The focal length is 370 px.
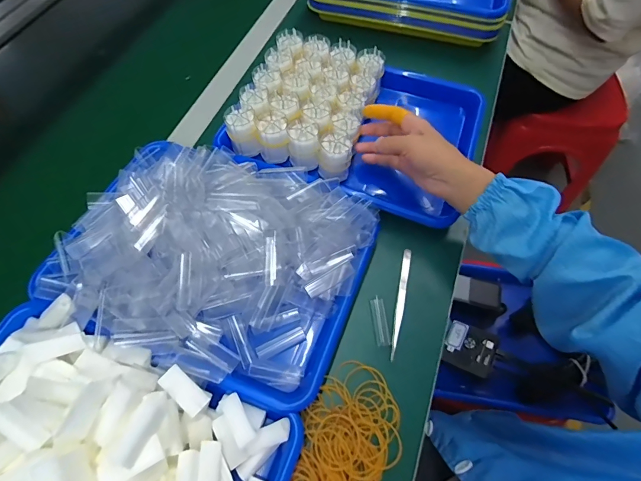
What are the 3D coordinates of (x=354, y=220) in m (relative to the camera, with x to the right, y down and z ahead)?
(0.040, -0.024, 0.440)

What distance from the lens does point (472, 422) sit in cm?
50.1

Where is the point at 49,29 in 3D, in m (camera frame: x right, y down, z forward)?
(-1.140, -0.889, 1.588)

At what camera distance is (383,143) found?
1.486 ft

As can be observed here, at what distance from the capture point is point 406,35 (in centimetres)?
69.5

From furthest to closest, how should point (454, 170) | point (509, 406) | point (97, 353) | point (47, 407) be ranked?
point (509, 406) → point (454, 170) → point (97, 353) → point (47, 407)

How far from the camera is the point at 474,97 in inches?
21.47

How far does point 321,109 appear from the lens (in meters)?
0.484

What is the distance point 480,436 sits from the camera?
1.434 feet

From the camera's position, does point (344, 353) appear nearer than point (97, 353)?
No

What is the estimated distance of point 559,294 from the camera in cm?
36.9

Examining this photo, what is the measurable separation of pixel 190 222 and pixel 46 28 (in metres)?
1.770

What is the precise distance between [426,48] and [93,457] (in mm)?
767

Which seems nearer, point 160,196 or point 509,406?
point 160,196

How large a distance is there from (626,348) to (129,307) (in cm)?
45.2

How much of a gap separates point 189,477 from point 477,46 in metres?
0.751

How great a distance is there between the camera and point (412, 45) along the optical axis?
27.63 inches

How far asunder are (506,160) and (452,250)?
83.1 cm

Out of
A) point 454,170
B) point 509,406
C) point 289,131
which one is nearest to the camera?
point 454,170

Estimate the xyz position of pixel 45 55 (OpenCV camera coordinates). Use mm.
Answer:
(-1173, -789, 1610)

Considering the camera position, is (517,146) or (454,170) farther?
(517,146)

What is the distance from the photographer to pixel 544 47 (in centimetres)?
86.8

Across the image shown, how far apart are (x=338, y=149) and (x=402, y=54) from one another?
0.390 metres
